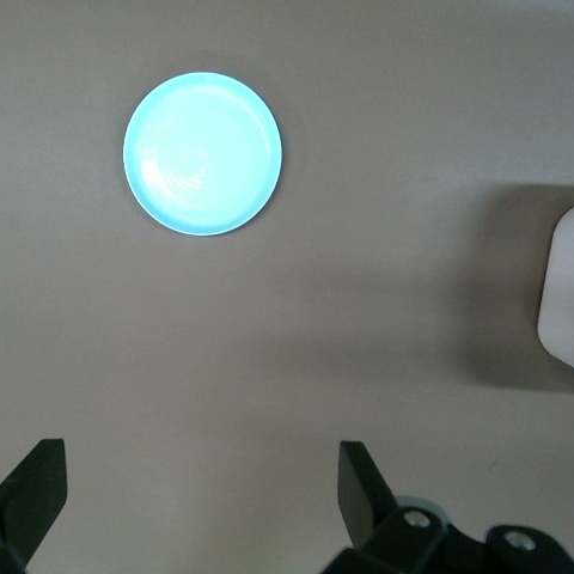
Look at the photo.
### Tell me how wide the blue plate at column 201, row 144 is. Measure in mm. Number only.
186

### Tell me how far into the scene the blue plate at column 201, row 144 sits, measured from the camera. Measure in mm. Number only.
551

